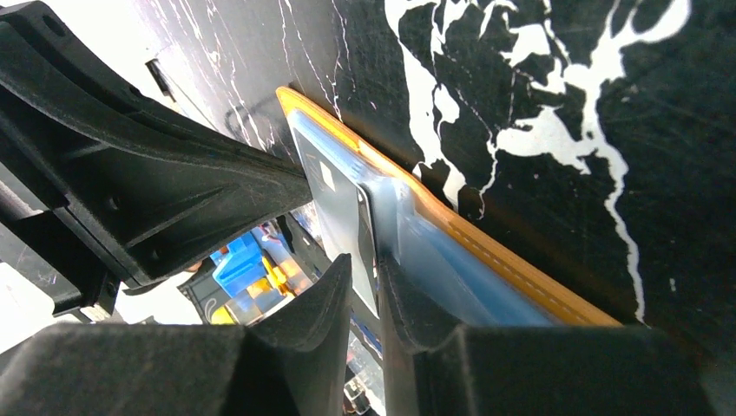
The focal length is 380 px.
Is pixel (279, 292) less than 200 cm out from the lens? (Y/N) Y.
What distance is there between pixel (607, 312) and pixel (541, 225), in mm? Close to 22 mm.
